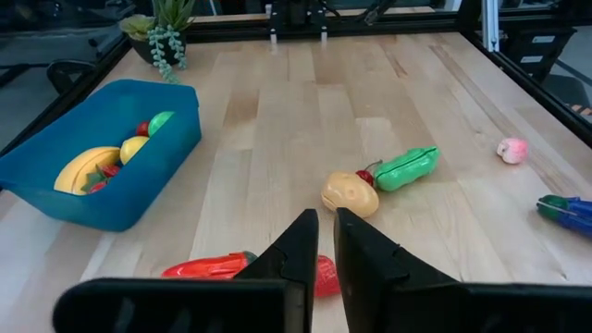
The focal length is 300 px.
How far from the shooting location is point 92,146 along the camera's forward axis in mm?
364

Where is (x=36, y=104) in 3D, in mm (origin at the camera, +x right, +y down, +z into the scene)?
(-1832, -452, 2070)

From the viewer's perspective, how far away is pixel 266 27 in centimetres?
65.2

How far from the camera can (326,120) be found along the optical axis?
423 mm

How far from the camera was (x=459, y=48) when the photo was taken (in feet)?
1.916

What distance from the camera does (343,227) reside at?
8.7 centimetres

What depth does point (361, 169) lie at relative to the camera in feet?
1.064

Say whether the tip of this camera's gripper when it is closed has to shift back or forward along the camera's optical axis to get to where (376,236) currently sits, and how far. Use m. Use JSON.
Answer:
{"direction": "back", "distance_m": 0.030}

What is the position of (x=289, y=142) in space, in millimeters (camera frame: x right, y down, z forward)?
(-13, -35, 390)

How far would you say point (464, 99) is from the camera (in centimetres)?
45.2

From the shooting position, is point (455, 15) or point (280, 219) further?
point (455, 15)

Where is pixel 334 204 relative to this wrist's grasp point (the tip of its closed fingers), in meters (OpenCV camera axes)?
(0.024, 0.015, 0.181)

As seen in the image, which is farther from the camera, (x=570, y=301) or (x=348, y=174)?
(x=348, y=174)

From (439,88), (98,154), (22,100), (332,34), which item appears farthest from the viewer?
(22,100)

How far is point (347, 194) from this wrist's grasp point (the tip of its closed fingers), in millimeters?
177

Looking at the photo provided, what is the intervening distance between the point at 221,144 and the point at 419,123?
10.65 inches

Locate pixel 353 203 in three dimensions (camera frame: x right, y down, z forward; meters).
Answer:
(0.052, 0.032, 0.282)

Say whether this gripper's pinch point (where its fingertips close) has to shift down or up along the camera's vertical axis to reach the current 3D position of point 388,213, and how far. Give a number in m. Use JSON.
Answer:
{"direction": "down", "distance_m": 0.025}

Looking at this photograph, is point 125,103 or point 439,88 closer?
point 125,103

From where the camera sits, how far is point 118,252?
0.281m

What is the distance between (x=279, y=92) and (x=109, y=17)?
3144mm

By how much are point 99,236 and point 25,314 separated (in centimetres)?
7.8

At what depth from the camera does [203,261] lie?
24.5 cm

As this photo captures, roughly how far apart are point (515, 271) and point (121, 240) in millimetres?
362

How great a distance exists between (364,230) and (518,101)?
49.3 centimetres

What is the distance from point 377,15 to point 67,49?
327.9cm

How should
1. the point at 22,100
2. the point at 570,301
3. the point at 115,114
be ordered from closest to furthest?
the point at 570,301 → the point at 115,114 → the point at 22,100
